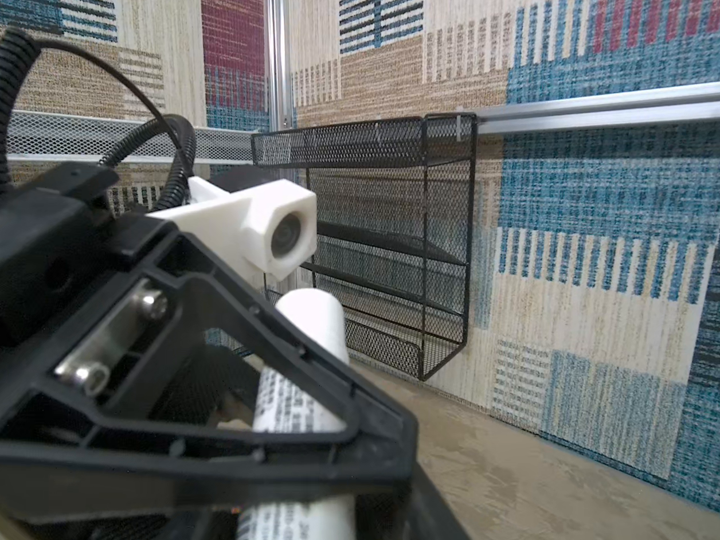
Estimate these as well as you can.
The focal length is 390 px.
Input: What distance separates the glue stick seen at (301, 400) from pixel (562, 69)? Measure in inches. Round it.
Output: 21
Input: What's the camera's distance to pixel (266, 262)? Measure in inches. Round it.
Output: 6
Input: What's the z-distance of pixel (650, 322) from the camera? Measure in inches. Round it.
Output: 19
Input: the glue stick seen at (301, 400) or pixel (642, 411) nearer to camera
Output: glue stick seen at (301, 400)
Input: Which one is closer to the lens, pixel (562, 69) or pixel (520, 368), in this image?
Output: pixel (562, 69)
